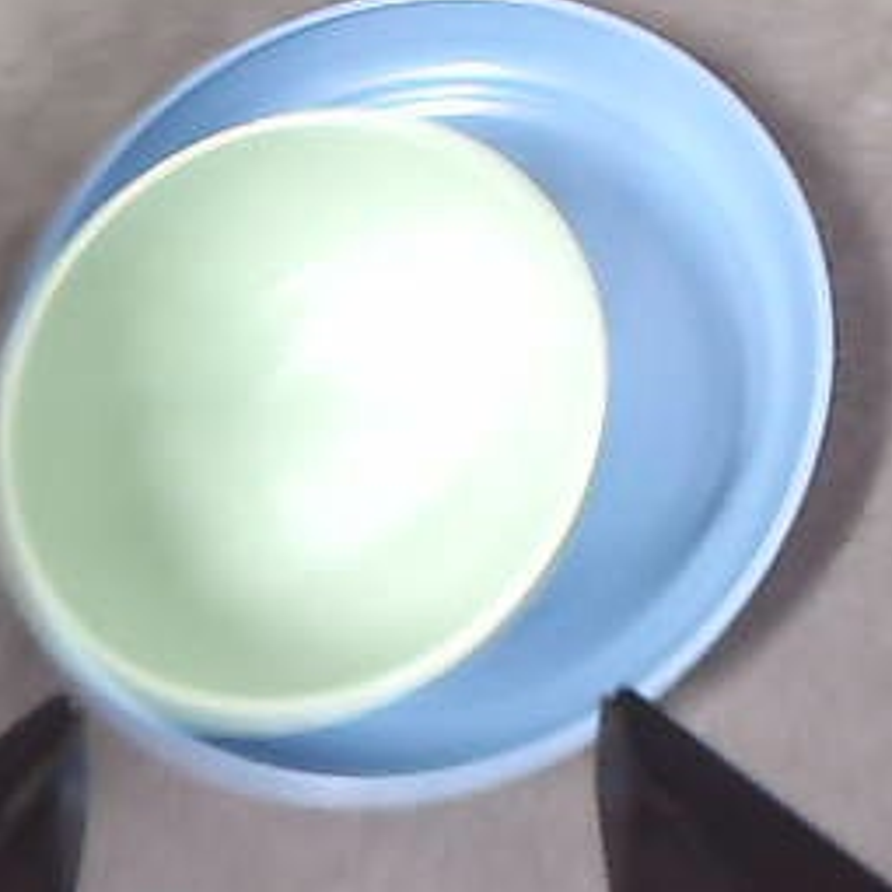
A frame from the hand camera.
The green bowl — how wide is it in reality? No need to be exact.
about 5 inches
